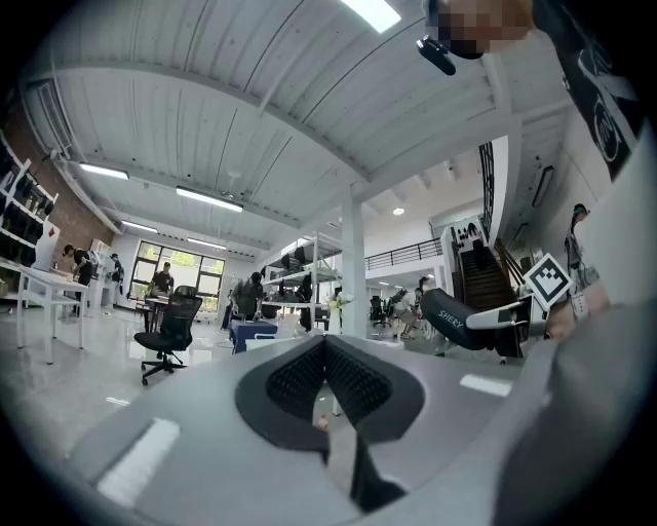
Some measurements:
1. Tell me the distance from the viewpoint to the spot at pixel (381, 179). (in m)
2.024 metres
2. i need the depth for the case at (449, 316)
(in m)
0.236 metres
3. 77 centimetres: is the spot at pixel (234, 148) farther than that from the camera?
Yes
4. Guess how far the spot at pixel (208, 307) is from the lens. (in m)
4.526 metres
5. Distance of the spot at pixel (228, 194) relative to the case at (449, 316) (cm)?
291.5 centimetres
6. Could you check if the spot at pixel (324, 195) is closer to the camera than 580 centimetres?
Yes
